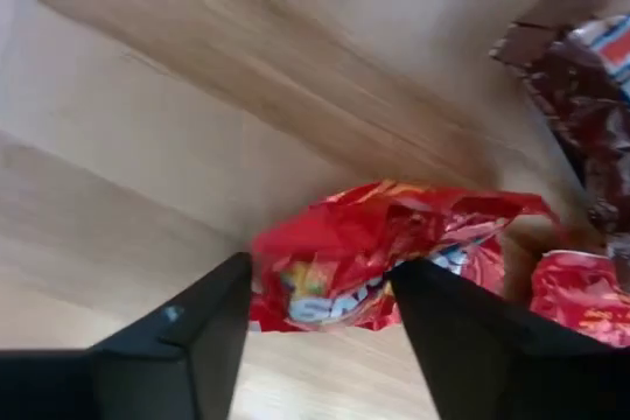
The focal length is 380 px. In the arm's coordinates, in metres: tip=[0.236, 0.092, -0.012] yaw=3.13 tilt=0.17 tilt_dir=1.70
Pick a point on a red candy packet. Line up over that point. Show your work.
Red candy packet: at (390, 222)
Going straight down, the gripper lands at: (334, 273)
Error right in the picture ≈ 0.011 m
Error up in the picture ≈ 0.023 m
Picture right, in the arm's axes = (cos(yaw), sin(yaw)) = (cos(3.13), sin(3.13)) = (-1.000, 0.012)
Picture up, in the arm's axes = (-sin(yaw), cos(yaw)) = (-0.012, -1.000)
Move = error right × picture right + error up × picture up = 0.011 × (-1.000, 0.012) + 0.023 × (-0.012, -1.000) = (-0.011, -0.023) m
Goal = tip + move = (0.236, 0.092) + (-0.011, -0.023) = (0.225, 0.069) m
Distance to move = √((-0.011)² + (-0.023)²) = 0.025 m
Already lined up (within 0.02 m)? 0.025 ≥ 0.02, so no
